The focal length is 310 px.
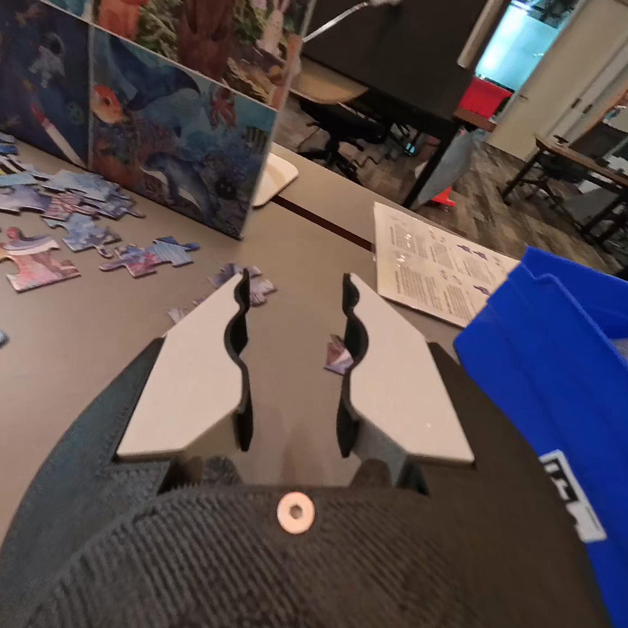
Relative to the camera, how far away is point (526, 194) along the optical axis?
14.035 ft

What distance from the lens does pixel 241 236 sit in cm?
27.9

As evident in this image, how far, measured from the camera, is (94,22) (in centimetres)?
20.5

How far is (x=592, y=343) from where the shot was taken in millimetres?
176

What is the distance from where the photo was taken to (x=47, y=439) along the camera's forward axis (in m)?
0.13

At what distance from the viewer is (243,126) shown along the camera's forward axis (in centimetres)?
22.7

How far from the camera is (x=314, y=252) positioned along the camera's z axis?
12.30 inches

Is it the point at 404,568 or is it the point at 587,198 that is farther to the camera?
the point at 587,198

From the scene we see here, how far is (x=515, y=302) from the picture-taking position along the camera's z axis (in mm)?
231

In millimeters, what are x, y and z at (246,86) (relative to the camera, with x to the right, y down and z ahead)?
(-50, -167, 214)

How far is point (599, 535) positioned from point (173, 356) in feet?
0.70

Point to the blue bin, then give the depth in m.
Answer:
(564, 371), 0.189 m

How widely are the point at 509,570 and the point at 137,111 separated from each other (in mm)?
325

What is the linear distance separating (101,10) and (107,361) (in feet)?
0.82

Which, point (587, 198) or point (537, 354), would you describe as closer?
point (537, 354)

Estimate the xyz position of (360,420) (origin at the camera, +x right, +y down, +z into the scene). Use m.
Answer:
(0.010, 0.024, 0.071)

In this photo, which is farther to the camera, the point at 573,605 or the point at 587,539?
the point at 587,539

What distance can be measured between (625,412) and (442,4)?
0.913 feet
